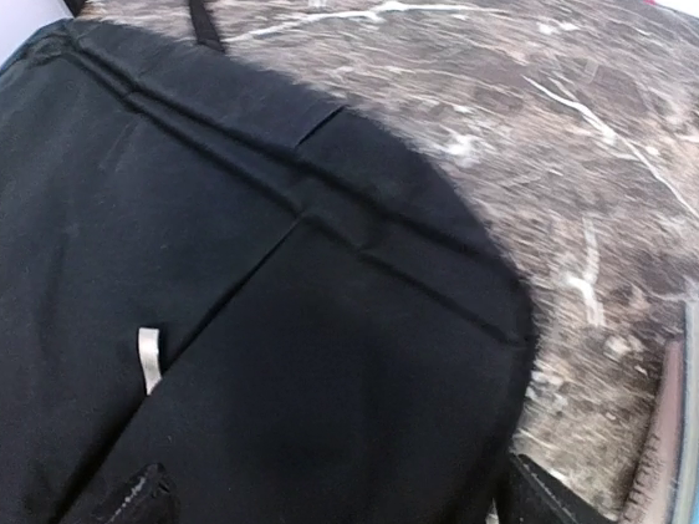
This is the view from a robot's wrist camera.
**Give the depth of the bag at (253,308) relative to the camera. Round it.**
0.21 m

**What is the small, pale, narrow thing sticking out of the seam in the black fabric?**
A small tag or pull tab

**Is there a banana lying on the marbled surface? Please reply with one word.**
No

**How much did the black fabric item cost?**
I can't tell its price from the photo.

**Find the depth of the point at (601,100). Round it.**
0.28 m

